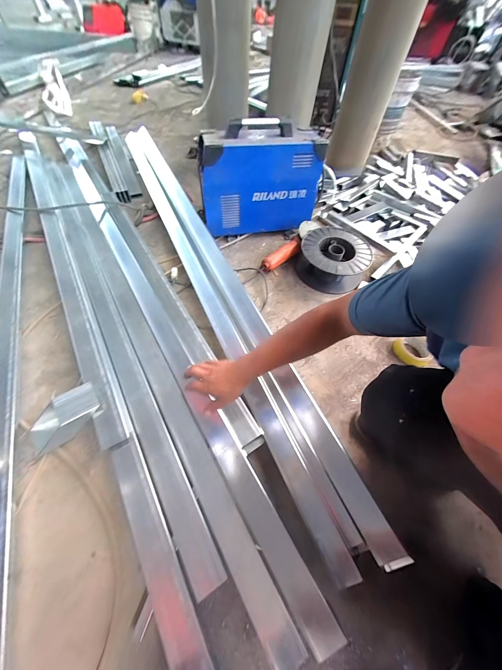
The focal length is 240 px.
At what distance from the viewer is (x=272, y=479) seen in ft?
1.846

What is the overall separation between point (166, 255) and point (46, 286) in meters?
0.450

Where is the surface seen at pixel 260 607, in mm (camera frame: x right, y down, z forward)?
(17, 496, 433)

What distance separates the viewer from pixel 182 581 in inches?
17.14

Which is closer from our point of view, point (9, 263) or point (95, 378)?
point (95, 378)

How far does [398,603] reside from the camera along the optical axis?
1.400 feet

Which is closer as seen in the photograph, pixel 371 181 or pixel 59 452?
pixel 59 452

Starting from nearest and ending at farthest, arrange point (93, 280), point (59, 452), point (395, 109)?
point (59, 452), point (93, 280), point (395, 109)

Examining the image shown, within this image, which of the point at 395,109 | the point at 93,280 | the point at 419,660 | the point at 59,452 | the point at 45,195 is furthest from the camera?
the point at 395,109

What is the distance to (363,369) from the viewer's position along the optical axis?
74.7 centimetres

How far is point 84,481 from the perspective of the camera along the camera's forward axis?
54.3 centimetres

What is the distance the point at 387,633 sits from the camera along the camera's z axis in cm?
43.3

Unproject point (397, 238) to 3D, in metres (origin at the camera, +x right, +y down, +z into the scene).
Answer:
(0.687, -0.452, 1.115)

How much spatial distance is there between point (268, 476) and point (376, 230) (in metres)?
1.141

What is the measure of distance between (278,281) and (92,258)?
2.372 ft

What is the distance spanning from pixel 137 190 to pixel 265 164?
2.698 feet

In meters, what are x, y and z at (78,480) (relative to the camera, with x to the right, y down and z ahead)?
(-0.395, 0.334, 0.546)

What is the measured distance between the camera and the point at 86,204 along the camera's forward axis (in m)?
1.126

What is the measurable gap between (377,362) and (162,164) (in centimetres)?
141.3

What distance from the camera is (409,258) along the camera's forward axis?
1042 millimetres

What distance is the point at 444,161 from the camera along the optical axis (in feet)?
5.421

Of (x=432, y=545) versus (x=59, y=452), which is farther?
(x=59, y=452)

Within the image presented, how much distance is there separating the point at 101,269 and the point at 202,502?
0.845 metres
